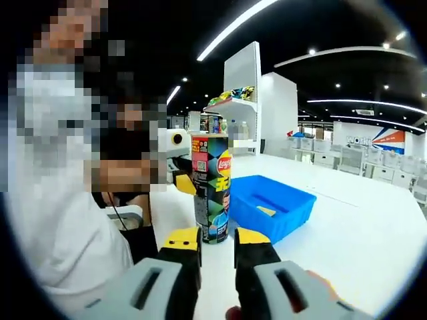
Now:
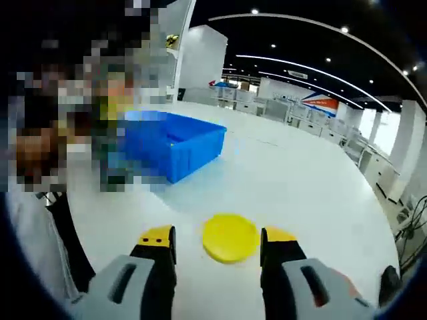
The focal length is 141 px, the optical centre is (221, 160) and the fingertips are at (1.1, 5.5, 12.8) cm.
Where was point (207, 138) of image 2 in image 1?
[300, 208]
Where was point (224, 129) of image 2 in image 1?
[314, 198]
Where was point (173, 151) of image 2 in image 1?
[273, 223]
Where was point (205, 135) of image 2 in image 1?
[298, 204]
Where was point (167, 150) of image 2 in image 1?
[269, 222]
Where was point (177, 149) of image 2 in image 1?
[277, 222]
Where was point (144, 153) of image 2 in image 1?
[242, 217]
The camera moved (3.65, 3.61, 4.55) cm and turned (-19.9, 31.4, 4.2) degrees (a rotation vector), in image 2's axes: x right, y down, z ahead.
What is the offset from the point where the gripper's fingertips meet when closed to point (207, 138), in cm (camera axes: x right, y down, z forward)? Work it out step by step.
Same point in image 1: (300, 208)
Lens distortion: too large to triangulate
Depth ~ 26.3 cm
Right of the camera = (x - centre x) * depth / focal length = (207 - 221) * 26.3 / 141 = -2.6 cm
Down from the camera = (y - centre y) * depth / focal length = (138 - 160) * 26.3 / 141 = -4.1 cm
From the fingertips = (right, down, depth) - fingertips = (-2.6, -4.1, 26.3) - (1.1, 5.5, 12.8) = (-3.7, -9.6, 13.5) cm
If I closed now, would that point be between the fingertips? no
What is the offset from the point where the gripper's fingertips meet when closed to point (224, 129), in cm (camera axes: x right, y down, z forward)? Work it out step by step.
Same point in image 1: (314, 198)
Lens distortion: too large to triangulate
Depth ~ 30.7 cm
Right of the camera = (x - centre x) * depth / focal length = (224 - 221) * 30.7 / 141 = 0.7 cm
Down from the camera = (y - centre y) * depth / focal length = (129 - 160) * 30.7 / 141 = -6.7 cm
From the fingertips = (right, down, depth) - fingertips = (0.7, -6.7, 30.7) - (1.1, 5.5, 12.8) = (-0.4, -12.2, 17.9) cm
If I closed now, would that point be between the fingertips? no
